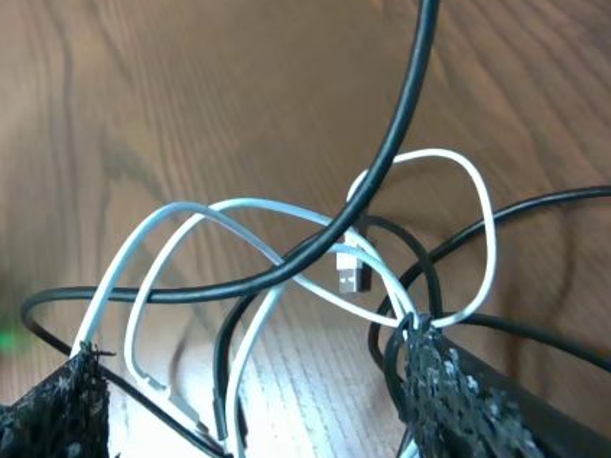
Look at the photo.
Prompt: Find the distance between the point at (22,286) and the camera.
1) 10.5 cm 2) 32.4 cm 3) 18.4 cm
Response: 2) 32.4 cm

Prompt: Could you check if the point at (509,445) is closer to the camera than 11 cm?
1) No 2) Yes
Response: 2) Yes

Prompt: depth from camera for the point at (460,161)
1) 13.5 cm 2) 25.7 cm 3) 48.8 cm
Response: 2) 25.7 cm

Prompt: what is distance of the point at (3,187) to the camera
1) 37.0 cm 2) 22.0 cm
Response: 1) 37.0 cm

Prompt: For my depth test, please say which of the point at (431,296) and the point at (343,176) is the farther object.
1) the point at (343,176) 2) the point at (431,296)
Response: 1) the point at (343,176)

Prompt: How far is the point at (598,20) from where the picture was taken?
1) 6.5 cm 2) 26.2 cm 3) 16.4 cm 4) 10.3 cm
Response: 2) 26.2 cm

